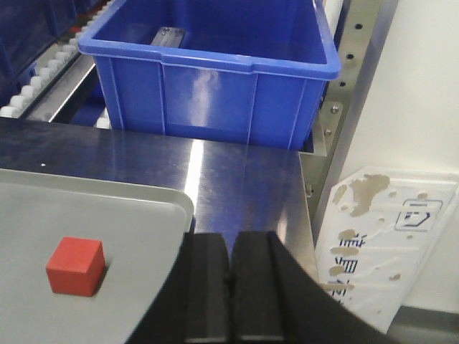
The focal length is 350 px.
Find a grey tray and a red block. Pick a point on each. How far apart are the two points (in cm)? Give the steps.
Grey tray: pixel (139, 221), depth ≈ 39.9 cm
Red block: pixel (75, 266), depth ≈ 29.9 cm
Difference across the image ≈ 3.4 cm
Depth difference = 39.9 - 29.9 = 10.0 cm
Total distance = √(difference across the image² + depth difference²) = √(3.4² + 10.0²) = 10.6 cm
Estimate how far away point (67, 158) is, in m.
0.491
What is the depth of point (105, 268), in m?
0.345
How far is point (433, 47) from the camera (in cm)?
68.7
